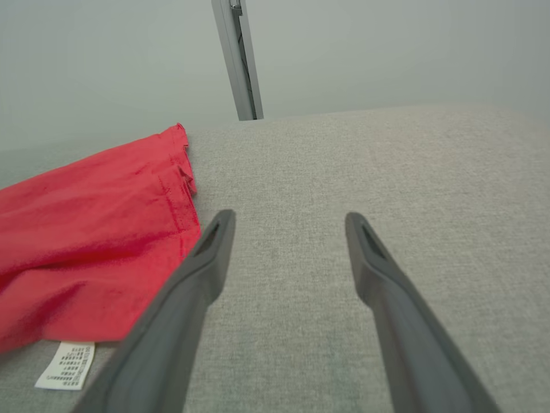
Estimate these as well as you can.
Of point (19, 223) and point (22, 52), the one in front from the camera's view is point (19, 223).
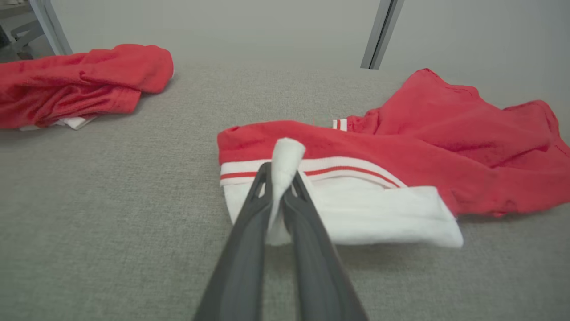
Of point (171, 187) and point (156, 68), the one in front from the camera's view is point (171, 187).
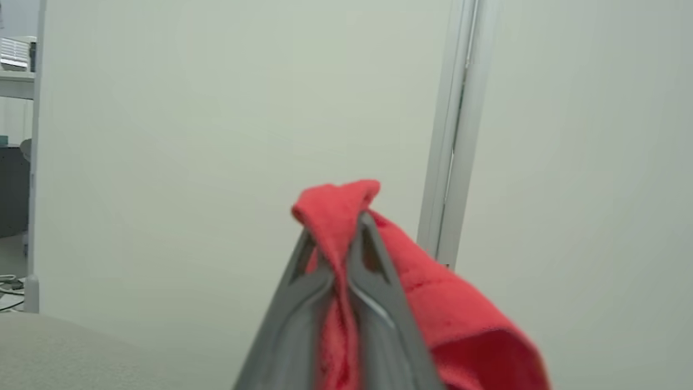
Of point (196, 182) and point (537, 44), the one in front from the camera's view is point (537, 44).
